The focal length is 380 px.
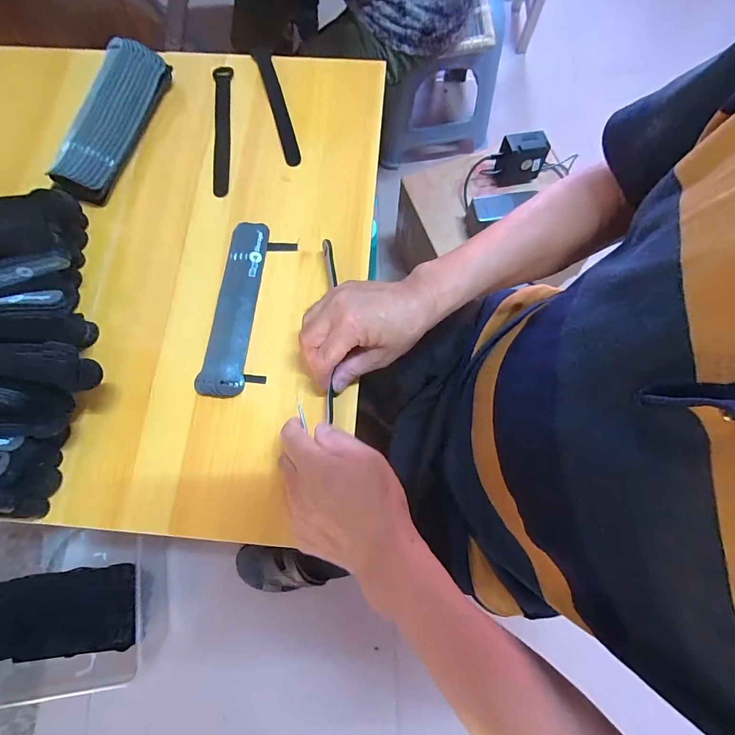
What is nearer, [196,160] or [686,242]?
[686,242]

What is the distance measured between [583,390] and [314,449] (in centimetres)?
20.0

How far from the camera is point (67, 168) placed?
1.409ft

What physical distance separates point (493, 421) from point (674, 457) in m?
0.159

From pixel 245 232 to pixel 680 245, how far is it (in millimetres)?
391

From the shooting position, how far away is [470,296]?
0.357m

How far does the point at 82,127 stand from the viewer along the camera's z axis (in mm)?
442

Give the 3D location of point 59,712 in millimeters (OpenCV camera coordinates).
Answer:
(-581, 652, 699)

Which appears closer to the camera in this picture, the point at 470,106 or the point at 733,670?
the point at 733,670

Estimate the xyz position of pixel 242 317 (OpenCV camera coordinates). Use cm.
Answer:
(-13.6, -5.3, 41.5)

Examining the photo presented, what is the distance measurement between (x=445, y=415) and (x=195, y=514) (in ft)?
0.923

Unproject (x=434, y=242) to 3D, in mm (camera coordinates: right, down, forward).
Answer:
(132, -246, 767)

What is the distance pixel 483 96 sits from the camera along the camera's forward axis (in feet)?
3.078

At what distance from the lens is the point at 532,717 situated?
9.11 inches

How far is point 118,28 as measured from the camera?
2.451 ft

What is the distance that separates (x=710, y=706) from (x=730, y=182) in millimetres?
266

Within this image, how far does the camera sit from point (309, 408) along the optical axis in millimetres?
387

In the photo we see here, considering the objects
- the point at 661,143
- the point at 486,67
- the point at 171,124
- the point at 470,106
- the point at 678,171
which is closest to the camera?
the point at 678,171

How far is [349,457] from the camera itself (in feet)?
0.985

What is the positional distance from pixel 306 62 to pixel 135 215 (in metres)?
0.299

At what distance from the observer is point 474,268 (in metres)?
0.351

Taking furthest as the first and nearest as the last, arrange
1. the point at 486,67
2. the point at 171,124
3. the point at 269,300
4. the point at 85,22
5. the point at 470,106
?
the point at 470,106 > the point at 486,67 > the point at 85,22 > the point at 171,124 > the point at 269,300

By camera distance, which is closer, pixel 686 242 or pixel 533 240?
pixel 686 242
